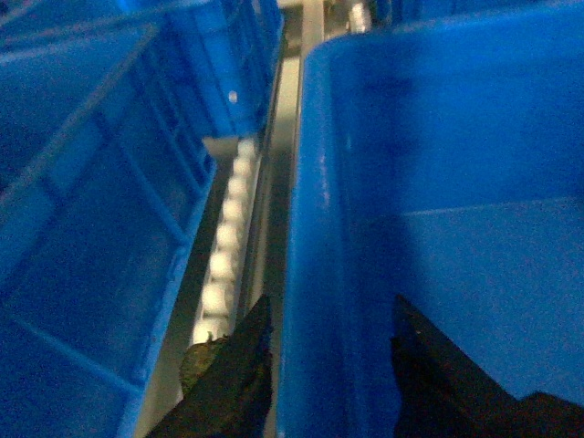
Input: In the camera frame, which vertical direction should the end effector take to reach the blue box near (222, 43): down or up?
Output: up
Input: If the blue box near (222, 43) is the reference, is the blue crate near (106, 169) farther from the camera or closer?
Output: closer
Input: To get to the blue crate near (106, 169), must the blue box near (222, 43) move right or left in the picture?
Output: left
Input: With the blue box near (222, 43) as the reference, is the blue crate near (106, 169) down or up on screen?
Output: down
